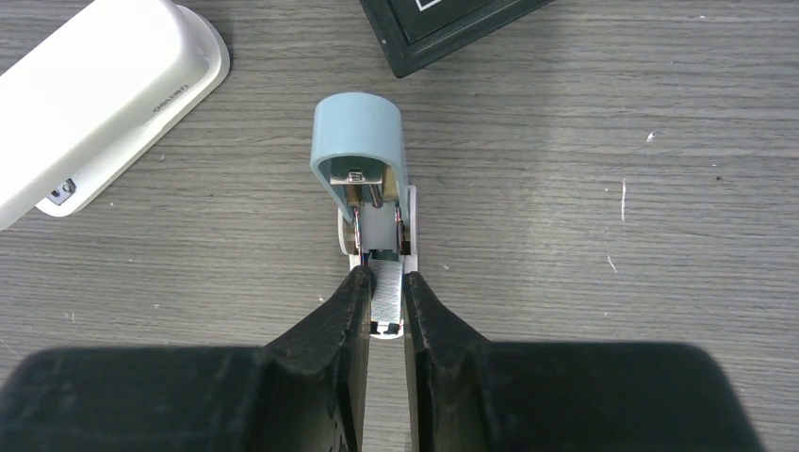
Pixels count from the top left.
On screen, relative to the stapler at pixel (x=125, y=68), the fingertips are lower.
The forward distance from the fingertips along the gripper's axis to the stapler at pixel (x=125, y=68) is 1.3 inches.
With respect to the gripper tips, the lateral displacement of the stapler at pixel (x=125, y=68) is 3.1 inches left.
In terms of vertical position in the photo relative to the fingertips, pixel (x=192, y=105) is further up.
